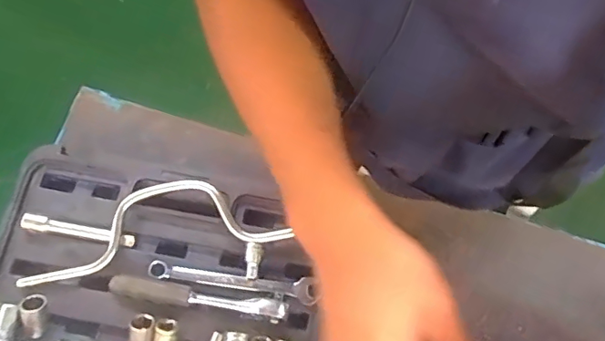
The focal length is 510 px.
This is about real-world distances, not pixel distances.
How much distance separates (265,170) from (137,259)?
17.9 cm

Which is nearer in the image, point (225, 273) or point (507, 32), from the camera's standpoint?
point (507, 32)

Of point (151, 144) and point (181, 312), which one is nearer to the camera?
point (181, 312)

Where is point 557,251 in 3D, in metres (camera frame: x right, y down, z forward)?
(0.304, 0.096, 0.609)

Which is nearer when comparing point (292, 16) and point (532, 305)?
point (292, 16)

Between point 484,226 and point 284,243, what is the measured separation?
0.793ft

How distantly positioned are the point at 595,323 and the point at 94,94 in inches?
26.36

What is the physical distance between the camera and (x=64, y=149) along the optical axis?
60.6cm

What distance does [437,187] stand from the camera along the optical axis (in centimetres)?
50.8

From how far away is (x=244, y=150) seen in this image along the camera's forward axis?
0.617 meters

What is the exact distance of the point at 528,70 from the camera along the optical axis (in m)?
0.302

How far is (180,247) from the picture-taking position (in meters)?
0.601

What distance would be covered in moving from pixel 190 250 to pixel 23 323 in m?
0.192

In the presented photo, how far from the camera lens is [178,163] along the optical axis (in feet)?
2.038

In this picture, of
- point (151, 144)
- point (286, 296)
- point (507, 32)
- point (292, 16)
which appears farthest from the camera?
point (151, 144)

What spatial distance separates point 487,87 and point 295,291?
328 millimetres

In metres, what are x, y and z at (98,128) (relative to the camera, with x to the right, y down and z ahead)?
(-0.256, -0.053, 0.642)

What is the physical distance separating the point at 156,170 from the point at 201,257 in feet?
0.390

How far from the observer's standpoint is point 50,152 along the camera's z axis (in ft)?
1.979

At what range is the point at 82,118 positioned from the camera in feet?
2.124

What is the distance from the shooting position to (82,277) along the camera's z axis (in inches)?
22.41

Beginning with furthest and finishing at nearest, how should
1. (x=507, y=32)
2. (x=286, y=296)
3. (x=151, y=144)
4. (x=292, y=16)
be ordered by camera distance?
1. (x=151, y=144)
2. (x=286, y=296)
3. (x=292, y=16)
4. (x=507, y=32)

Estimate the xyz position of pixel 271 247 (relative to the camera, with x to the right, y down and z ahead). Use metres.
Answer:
(-0.036, 0.088, 0.586)
